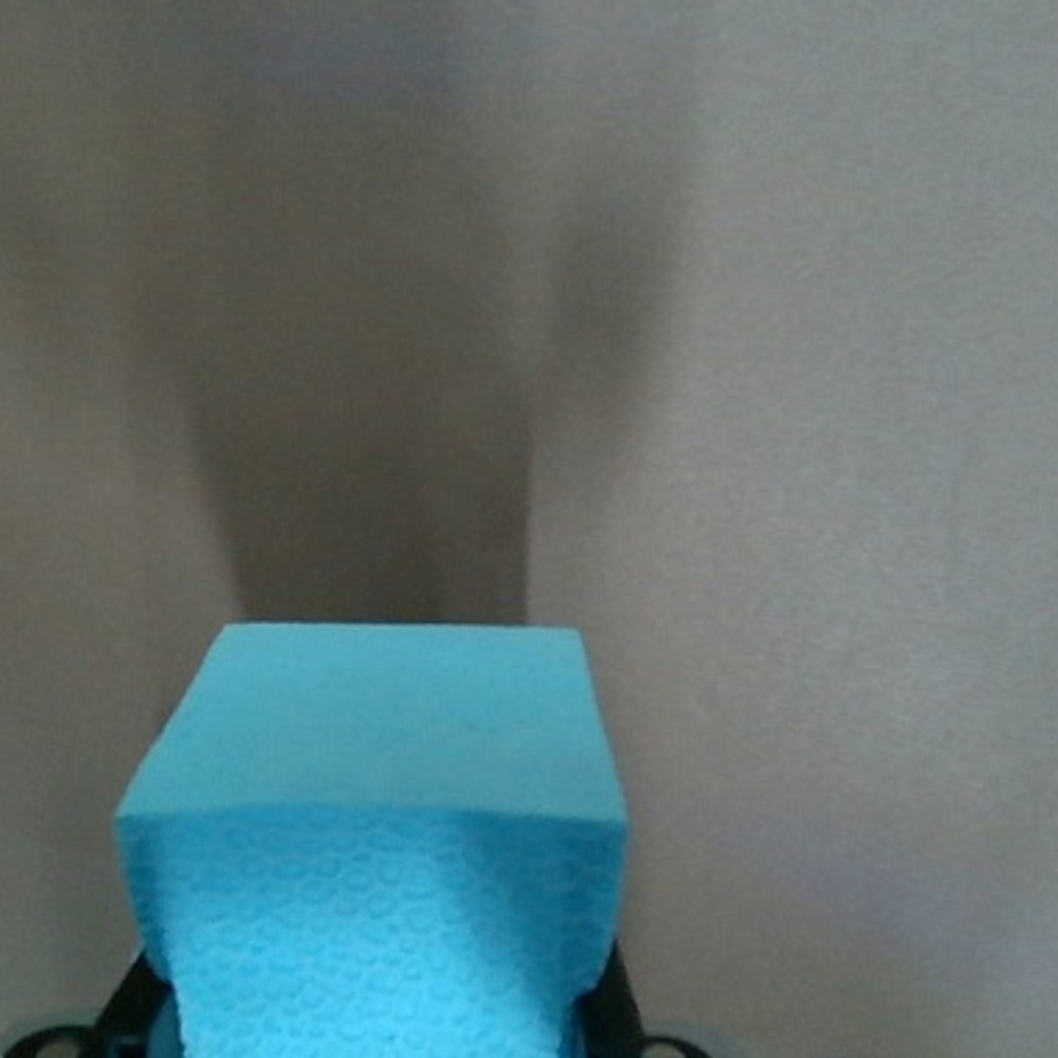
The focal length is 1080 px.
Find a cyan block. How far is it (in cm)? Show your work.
Pixel: (371, 822)
Edge pixels: (136, 914), (612, 920)
Size in the image = √((612 - 136)² + (920 - 914)²) = 476 px
Physical size ≈ 5.6 cm
Depth = focal length × physical size / size in the image = 1080 × 5.6 / 476 = 12.7 cm
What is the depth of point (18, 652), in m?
0.256
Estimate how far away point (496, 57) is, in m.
0.193
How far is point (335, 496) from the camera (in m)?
0.228
